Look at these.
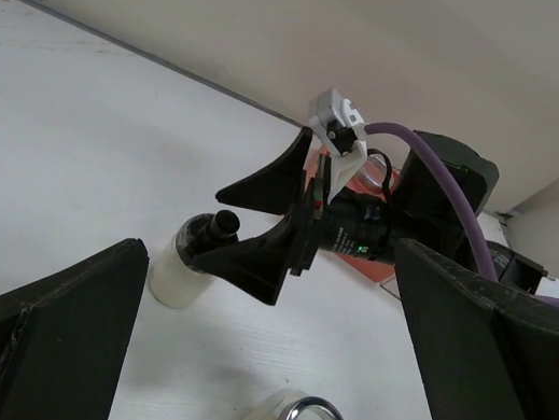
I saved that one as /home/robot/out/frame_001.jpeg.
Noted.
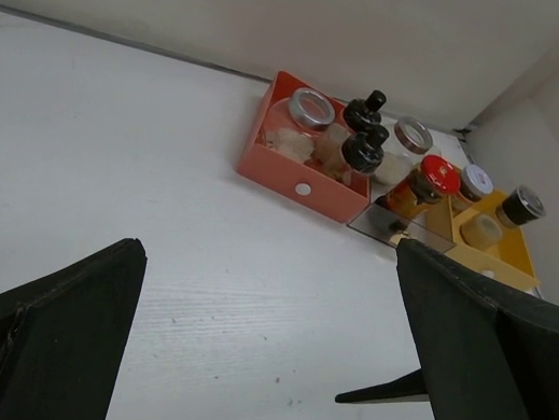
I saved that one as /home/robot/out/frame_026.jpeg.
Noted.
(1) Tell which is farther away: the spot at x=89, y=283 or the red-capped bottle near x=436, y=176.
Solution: red-capped bottle near x=436, y=176
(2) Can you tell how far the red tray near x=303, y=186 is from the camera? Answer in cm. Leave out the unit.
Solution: 58.5
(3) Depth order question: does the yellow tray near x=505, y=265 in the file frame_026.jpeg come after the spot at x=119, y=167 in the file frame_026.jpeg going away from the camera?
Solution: yep
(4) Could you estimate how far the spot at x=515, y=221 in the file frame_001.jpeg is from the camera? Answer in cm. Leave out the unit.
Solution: 102.2
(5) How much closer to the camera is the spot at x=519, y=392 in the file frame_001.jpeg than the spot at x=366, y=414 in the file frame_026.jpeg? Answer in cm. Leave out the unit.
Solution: 41.6
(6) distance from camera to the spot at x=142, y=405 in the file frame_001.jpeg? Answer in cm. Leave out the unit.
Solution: 39.5
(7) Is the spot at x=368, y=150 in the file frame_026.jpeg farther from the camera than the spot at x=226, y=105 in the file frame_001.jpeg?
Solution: nope
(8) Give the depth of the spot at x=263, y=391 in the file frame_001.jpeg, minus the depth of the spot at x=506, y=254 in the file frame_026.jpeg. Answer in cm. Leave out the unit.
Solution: -29.9
